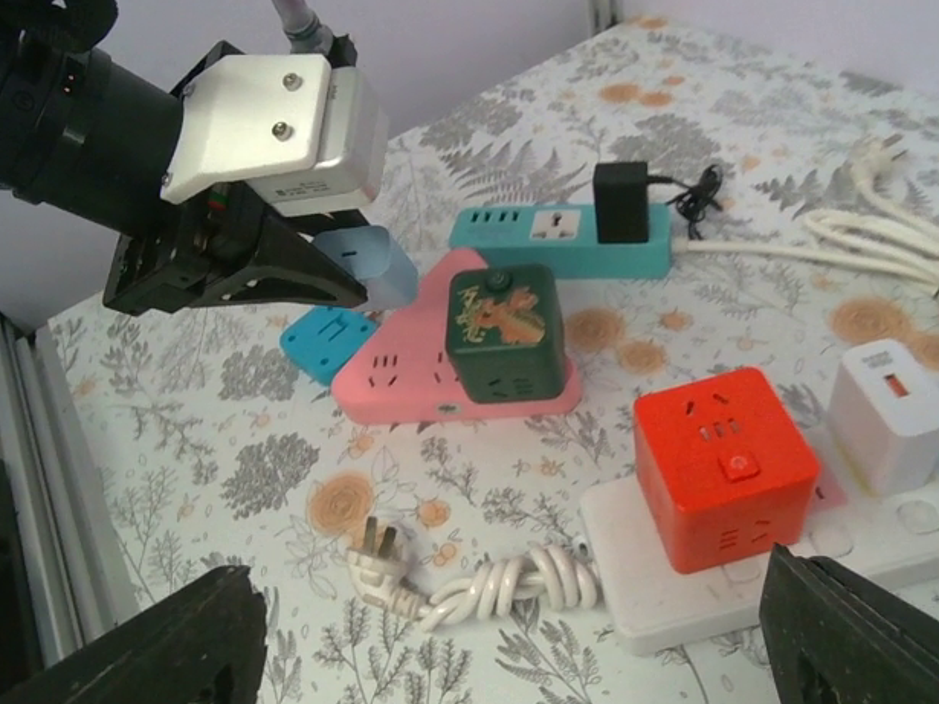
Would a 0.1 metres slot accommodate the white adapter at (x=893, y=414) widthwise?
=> Yes
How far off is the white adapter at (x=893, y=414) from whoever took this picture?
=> Approx. 27.1 centimetres
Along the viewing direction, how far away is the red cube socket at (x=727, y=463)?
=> Approx. 25.8 centimetres
